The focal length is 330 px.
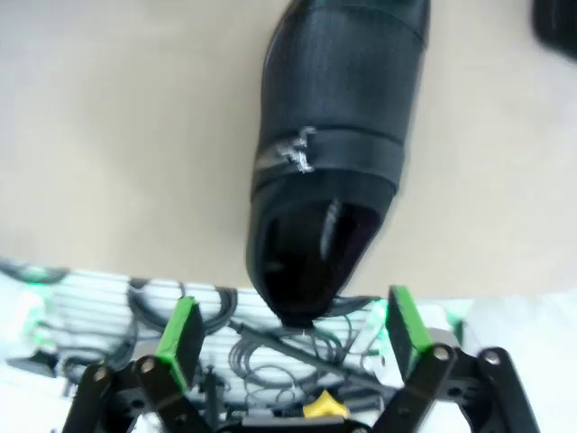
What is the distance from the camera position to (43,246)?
10.27 inches

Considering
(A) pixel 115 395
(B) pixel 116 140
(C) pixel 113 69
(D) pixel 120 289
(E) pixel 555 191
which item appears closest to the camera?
(A) pixel 115 395

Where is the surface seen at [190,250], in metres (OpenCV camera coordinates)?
(-0.089, 0.021, 0.286)

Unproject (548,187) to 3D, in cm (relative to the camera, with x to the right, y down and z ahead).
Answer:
(30.7, -4.7, 29.9)

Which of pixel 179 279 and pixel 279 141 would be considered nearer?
pixel 279 141

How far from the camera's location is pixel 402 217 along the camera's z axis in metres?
0.295

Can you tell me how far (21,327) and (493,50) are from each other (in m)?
0.738

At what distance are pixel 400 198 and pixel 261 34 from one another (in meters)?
0.180

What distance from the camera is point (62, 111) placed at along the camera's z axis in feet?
0.641

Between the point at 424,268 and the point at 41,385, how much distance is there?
0.903m

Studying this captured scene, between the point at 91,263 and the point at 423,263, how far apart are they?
13.56 inches

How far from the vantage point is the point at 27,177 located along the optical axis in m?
0.219

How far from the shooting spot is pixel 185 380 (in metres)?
0.103

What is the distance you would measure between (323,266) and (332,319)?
41.4 cm

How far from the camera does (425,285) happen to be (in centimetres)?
35.6

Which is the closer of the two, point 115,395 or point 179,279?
point 115,395

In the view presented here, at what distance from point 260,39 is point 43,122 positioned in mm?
179

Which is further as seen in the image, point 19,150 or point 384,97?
point 19,150

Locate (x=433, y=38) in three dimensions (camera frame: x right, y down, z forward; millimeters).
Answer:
(108, -142, 201)

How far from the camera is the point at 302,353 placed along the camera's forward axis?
0.599 meters

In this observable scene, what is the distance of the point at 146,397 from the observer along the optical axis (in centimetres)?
8.2

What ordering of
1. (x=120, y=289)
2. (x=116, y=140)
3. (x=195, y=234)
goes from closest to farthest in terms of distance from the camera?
(x=116, y=140), (x=195, y=234), (x=120, y=289)

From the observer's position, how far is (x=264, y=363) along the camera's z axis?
64.6 centimetres
